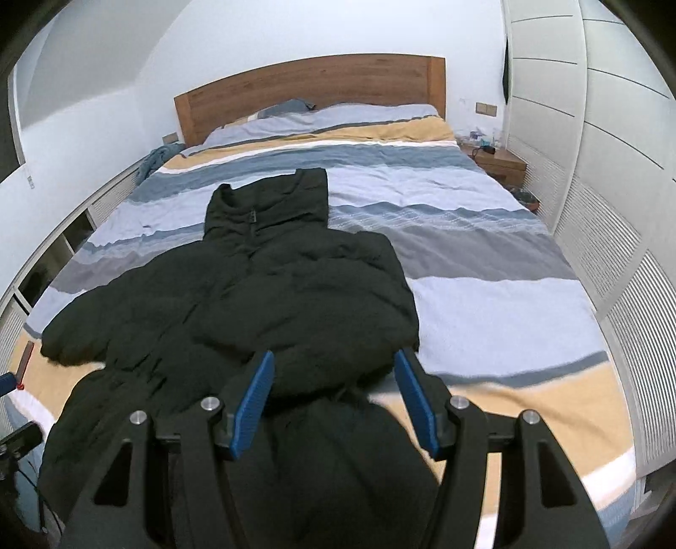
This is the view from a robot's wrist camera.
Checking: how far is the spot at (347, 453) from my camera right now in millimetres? About 193 mm.
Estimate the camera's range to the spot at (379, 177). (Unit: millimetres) About 738 mm.
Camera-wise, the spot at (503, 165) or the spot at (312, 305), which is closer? The spot at (312, 305).
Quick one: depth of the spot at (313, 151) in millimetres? About 999 mm.
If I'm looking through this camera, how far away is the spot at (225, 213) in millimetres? About 523 mm.
